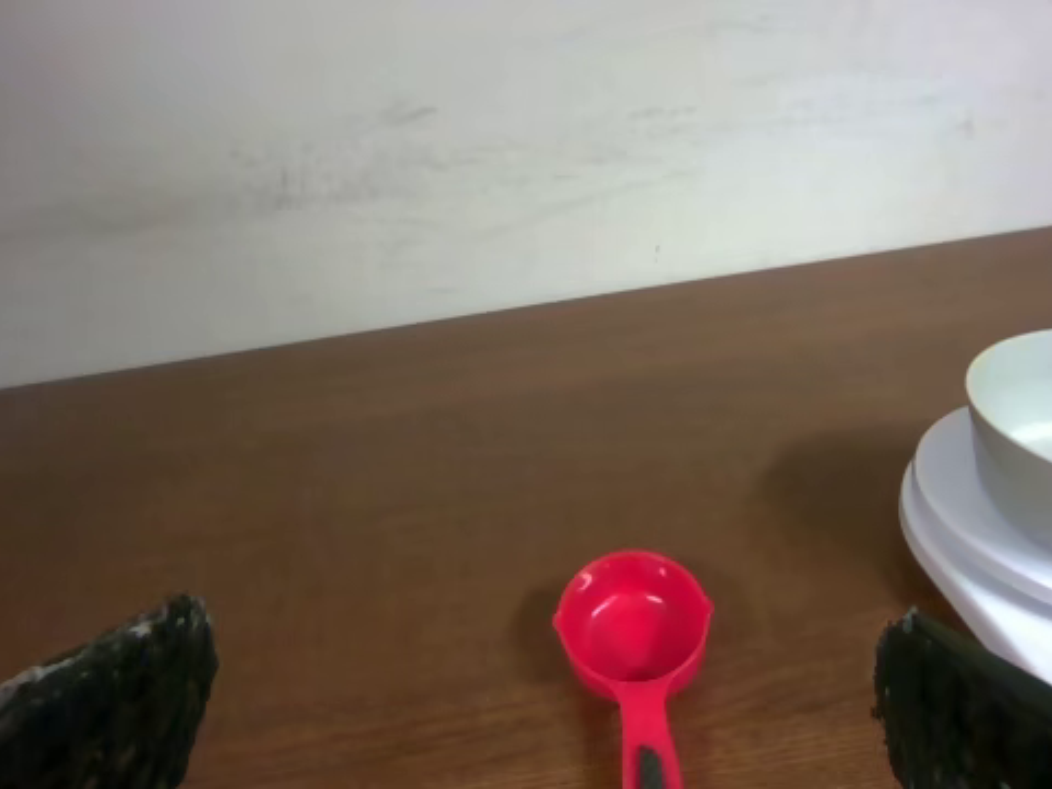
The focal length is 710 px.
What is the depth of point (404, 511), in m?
0.397
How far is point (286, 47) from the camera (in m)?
0.516
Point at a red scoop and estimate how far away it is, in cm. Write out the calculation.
Pixel: (632, 621)
Edges: (570, 658), (689, 679)
Apparent span = sqrt((689 - 570)^2 + (679 - 658)^2) = 121 px
Real span: about 4.9 cm
Depth = focal length * real span / apparent span = 710 * 4.9 / 121 = 28.8 cm
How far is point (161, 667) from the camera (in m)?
0.083
